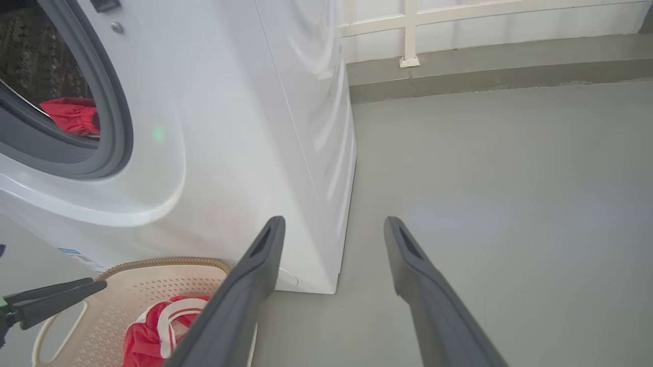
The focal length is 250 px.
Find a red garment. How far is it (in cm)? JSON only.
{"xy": [71, 116], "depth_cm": 32.2}
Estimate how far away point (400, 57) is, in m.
0.872
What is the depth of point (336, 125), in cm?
40.8
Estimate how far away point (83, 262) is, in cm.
49.9
